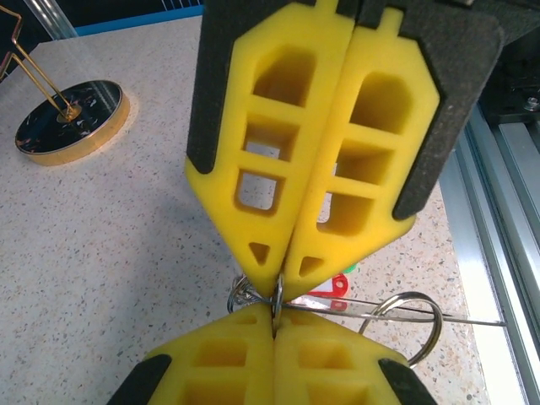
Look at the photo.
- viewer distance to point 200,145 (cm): 6.4
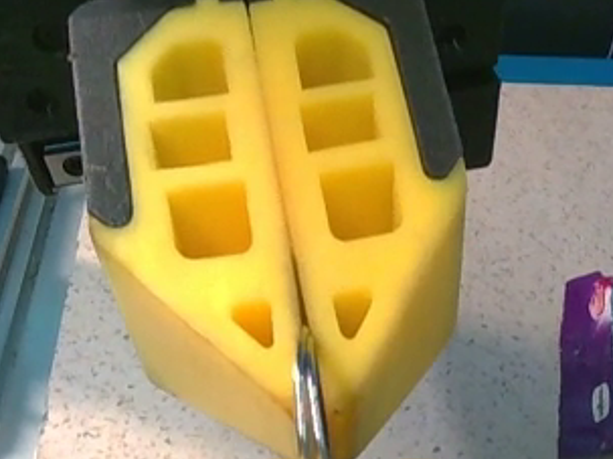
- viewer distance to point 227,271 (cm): 10.2
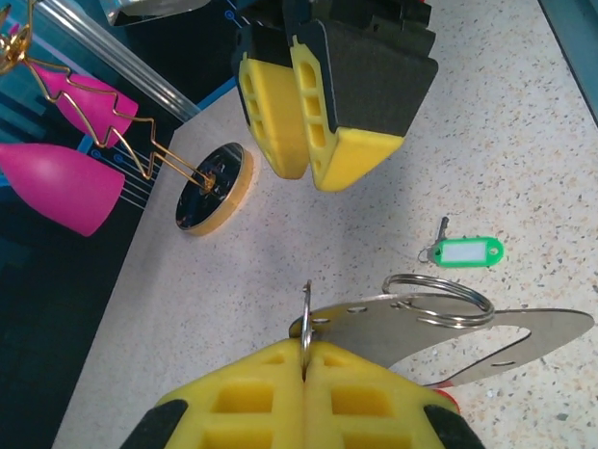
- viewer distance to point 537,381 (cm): 20.7
